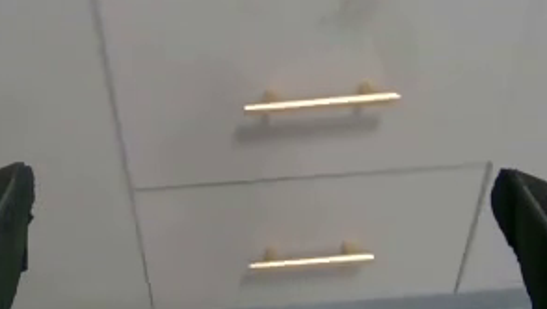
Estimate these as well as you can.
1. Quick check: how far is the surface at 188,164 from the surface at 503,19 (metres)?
approximately 0.361 meters
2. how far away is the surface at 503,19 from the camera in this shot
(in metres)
approximately 0.647 meters
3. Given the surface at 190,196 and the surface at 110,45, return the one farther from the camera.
the surface at 190,196
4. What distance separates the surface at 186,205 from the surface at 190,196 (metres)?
approximately 0.015 meters
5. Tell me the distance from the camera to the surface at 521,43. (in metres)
approximately 0.668 meters
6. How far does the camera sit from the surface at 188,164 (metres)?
approximately 0.695 meters
